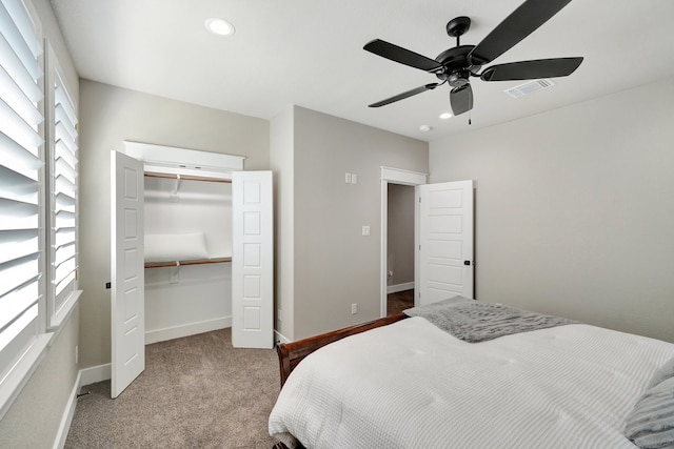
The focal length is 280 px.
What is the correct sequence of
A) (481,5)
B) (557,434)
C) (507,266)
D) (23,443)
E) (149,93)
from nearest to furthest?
(557,434)
(23,443)
(481,5)
(149,93)
(507,266)

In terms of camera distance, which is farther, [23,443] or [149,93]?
[149,93]

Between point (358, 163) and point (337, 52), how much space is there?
1625 millimetres

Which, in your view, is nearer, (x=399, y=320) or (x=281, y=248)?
(x=399, y=320)

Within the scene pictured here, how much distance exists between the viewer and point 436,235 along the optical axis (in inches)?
164

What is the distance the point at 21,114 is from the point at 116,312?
169 cm

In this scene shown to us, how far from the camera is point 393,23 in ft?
6.06

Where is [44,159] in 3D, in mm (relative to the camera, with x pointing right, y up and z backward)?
(-1486, 332, -1441)

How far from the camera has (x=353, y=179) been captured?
361 cm

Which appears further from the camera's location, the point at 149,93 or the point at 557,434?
the point at 149,93

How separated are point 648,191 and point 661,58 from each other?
3.73ft

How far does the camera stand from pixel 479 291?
12.6 feet

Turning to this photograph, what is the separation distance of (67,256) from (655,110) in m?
5.03

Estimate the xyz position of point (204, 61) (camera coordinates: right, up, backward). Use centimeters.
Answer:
(-107, 132, -229)

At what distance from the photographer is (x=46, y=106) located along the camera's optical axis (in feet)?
4.82

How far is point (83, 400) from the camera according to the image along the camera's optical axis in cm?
224

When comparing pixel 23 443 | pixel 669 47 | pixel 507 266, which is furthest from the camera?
pixel 507 266

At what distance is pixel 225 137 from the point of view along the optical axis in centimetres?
335

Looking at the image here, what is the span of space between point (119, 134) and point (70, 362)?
6.51ft

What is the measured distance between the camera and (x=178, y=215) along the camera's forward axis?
3.31 meters

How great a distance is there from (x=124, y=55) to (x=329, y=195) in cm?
218

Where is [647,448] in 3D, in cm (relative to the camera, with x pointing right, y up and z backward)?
(92, -67, -84)

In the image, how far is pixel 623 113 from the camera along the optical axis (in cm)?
275
